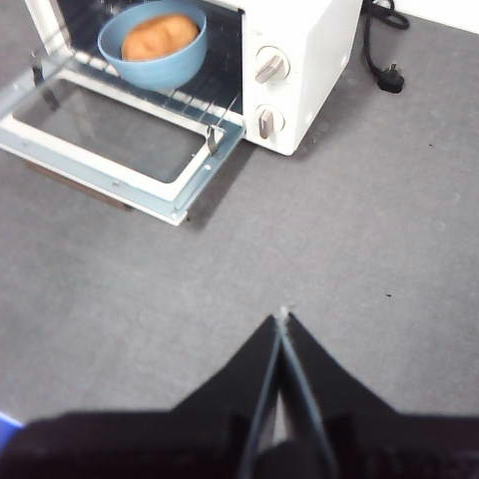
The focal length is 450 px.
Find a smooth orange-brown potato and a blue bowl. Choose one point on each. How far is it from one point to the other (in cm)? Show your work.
Smooth orange-brown potato: pixel (162, 35), depth ≈ 49.0 cm
Blue bowl: pixel (167, 72), depth ≈ 48.1 cm
Difference in the image plane ≈ 4.4 cm
Depth difference = 49.0 - 48.1 = 0.9 cm
Distance = √(difference in the image plane² + depth difference²) = √(4.4² + 0.9²) = 4.5 cm
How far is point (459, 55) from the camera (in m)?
0.738
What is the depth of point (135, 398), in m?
0.425
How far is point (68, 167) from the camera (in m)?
0.507
